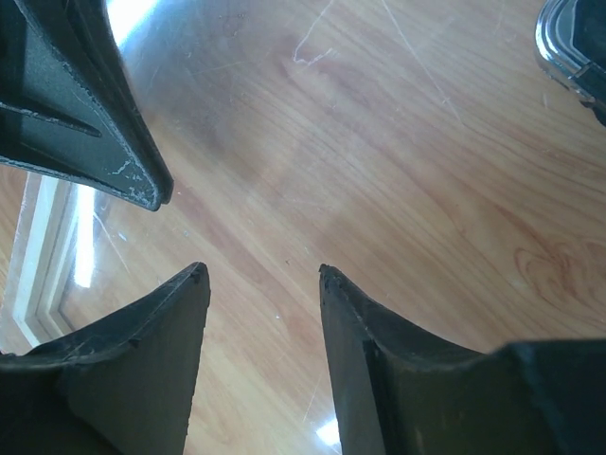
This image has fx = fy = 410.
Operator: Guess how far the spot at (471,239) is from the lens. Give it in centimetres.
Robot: 15.9 centimeters
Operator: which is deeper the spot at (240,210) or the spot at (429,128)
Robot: the spot at (240,210)
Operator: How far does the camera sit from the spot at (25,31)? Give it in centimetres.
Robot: 13.6 centimeters
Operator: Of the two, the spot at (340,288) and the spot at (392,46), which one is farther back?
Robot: the spot at (392,46)
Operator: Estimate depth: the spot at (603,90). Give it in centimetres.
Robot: 10.3 centimeters
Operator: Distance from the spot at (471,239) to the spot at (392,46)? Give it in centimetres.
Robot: 8.0 centimeters
